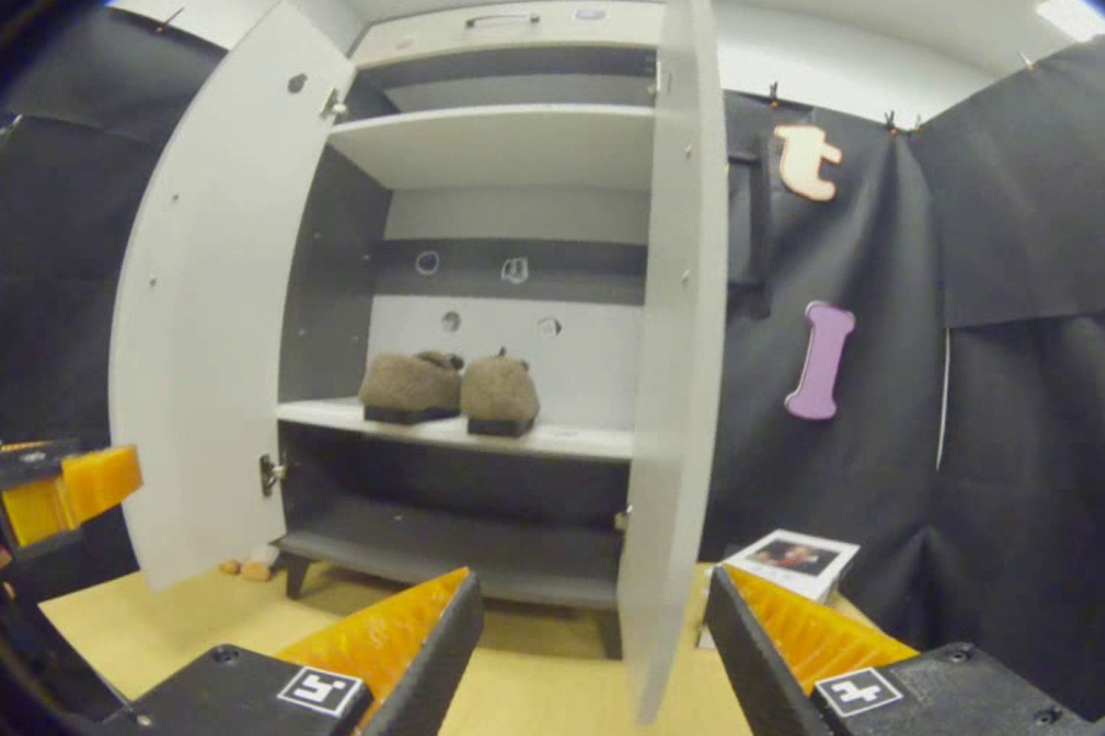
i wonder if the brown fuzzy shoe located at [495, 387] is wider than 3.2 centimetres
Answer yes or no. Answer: yes
